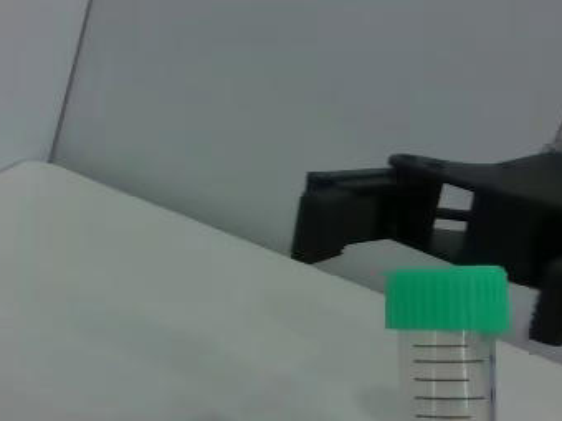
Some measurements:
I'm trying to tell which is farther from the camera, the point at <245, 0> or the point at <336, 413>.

point at <245, 0>

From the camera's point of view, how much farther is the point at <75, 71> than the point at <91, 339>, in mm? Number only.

256

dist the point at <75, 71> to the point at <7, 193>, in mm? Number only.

146

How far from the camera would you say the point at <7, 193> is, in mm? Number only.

753

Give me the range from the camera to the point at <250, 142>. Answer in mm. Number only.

837

